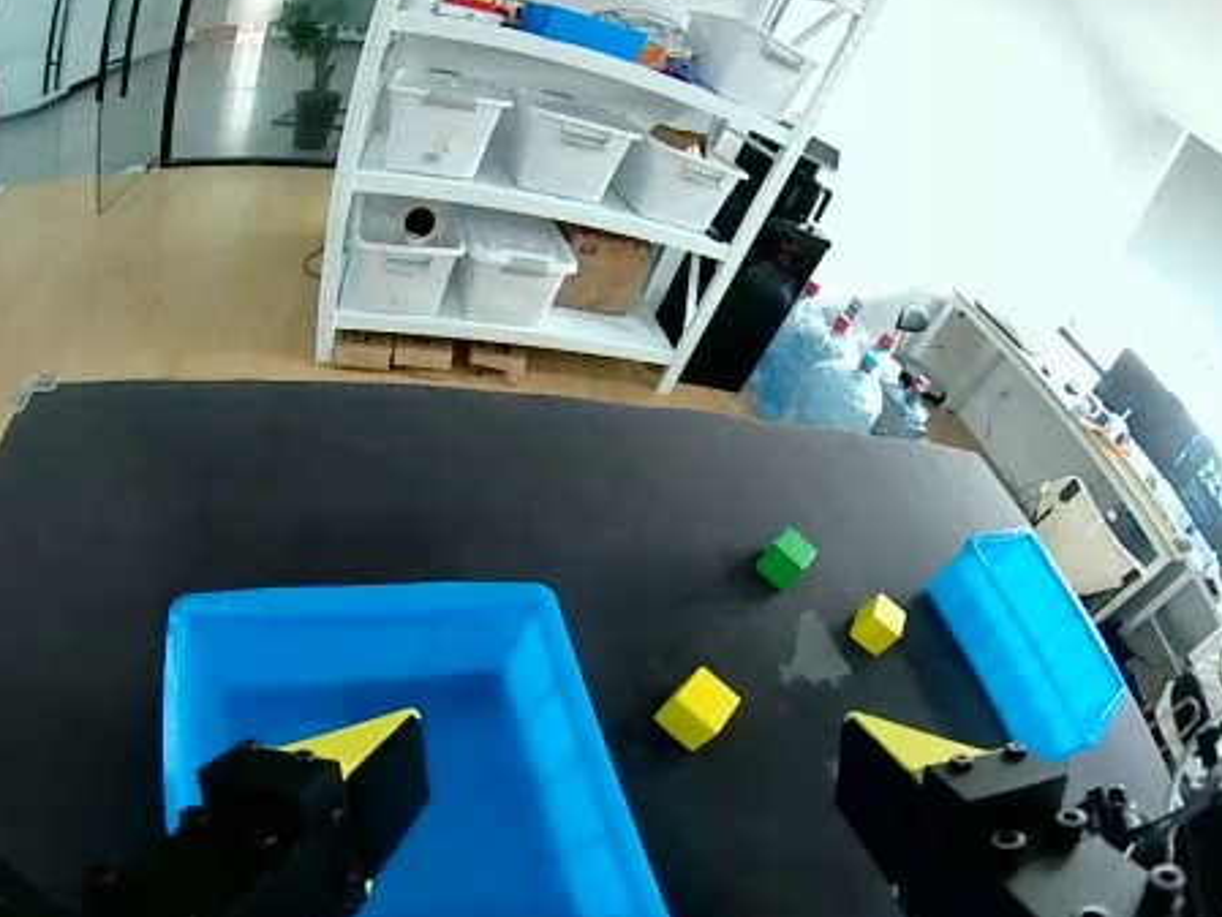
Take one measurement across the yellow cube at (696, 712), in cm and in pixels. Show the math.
True size ≈ 3.9 cm
Edges: (675, 735), (723, 683)
Size in pixels = √((723 - 675)² + (735 - 683)²) = 71 px
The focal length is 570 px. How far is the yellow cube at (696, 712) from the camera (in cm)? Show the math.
Distance = focal length × true size / size in pixels = 570 × 3.9 / 71 = 31.3 cm
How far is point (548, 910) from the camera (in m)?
0.215
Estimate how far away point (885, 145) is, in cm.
197.8
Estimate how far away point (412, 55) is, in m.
1.164
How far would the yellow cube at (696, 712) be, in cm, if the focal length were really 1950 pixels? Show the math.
Distance = focal length × true size / size in pixels = 1950 × 3.9 / 71 = 107.1 cm
